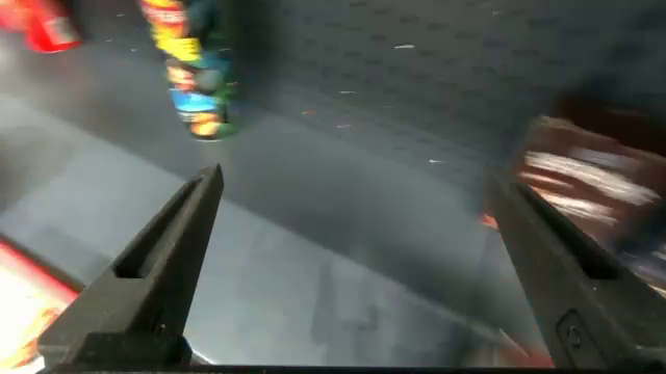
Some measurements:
1. Depth to the point at (67, 149), please. Report lengths in centimeters.
41.4 cm
2. Of the point at (92, 94) and the point at (216, 107), is the latter farther from the camera? (Y/N)
N
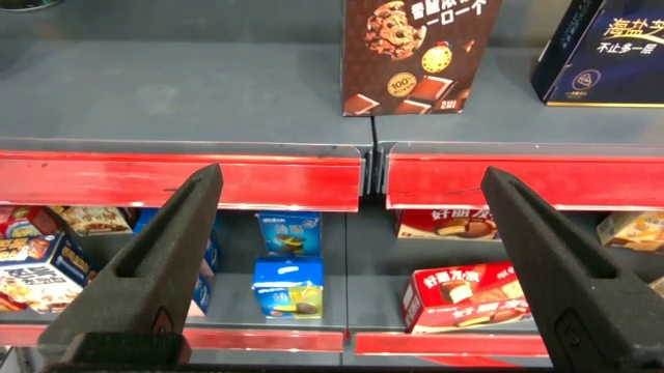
3. Depth to the point at (134, 297), please. Report lengths in centimeters.
6.8 cm
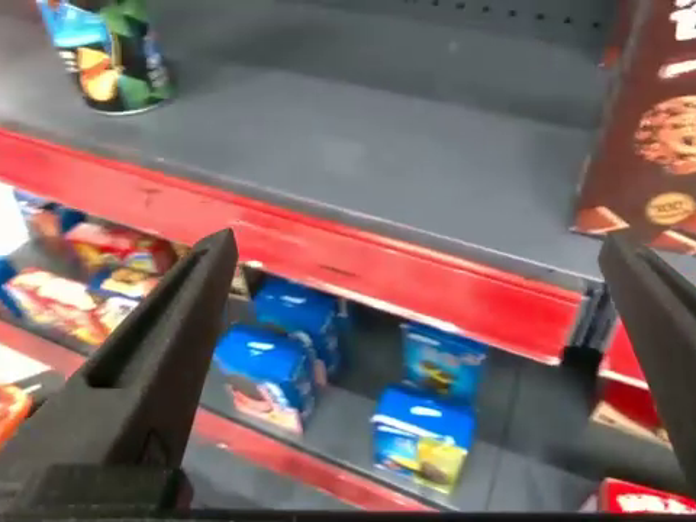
4. Depth to the point at (424, 148), please. Report lengths in centimeters.
31.3 cm
